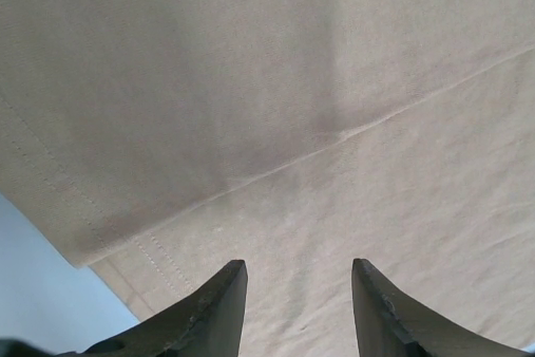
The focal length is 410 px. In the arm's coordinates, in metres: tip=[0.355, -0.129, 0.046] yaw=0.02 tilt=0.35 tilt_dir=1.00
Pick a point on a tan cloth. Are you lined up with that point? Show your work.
Tan cloth: pixel (426, 119)
Going straight down, the gripper lands at: (277, 219)
Error right in the image ≈ 0.061 m
Error up in the image ≈ 0.041 m
Image right, in the arm's axes = (cos(yaw), sin(yaw)) = (cos(0.02), sin(0.02)) = (1.000, 0.020)
Image up, in the arm's axes = (-sin(yaw), cos(yaw)) = (-0.020, 1.000)
Move = error right × image right + error up × image up = 0.061 × (1.000, 0.020) + 0.041 × (-0.020, 1.000) = (0.060, 0.042) m
Target = tip + move = (0.355, -0.129) + (0.060, 0.042) = (0.415, -0.087) m
Distance to move = √(0.060² + 0.042²) = 0.073 m
Lined up (within 0.02 m)? 0.073 ≥ 0.02, so no
